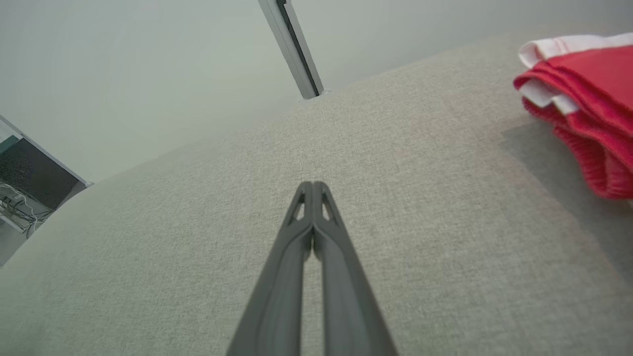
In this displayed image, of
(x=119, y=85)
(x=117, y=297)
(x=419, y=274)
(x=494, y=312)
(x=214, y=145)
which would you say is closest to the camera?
(x=494, y=312)

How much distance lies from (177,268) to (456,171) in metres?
0.242

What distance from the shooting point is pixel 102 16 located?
1.813 feet

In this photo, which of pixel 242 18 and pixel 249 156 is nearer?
pixel 249 156

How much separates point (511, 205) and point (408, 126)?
0.112 metres

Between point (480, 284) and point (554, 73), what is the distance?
11.9cm

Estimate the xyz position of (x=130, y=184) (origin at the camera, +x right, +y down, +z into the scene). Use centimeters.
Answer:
(-31.7, 1.6, 41.3)

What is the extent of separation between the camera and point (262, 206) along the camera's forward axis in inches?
8.86

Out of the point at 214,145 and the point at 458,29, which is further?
the point at 458,29

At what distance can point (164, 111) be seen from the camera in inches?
28.27

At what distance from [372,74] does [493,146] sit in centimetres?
51.3

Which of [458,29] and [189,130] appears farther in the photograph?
[189,130]

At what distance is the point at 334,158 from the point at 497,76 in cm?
18.6

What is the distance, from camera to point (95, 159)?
2.788 ft

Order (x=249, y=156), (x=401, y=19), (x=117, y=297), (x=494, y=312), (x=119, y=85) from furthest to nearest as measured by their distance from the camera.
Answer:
(x=119, y=85) → (x=401, y=19) → (x=249, y=156) → (x=117, y=297) → (x=494, y=312)

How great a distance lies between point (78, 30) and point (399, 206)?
2.795 feet

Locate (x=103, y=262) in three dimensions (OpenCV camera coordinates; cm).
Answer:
(-23.7, 9.8, 26.4)

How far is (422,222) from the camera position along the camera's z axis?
158mm

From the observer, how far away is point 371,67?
624mm

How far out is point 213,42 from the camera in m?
0.593

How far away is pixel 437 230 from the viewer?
15.1 centimetres

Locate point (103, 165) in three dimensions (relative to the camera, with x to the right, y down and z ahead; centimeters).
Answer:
(-77.5, -3.4, 87.0)

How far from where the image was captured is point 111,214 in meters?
0.347
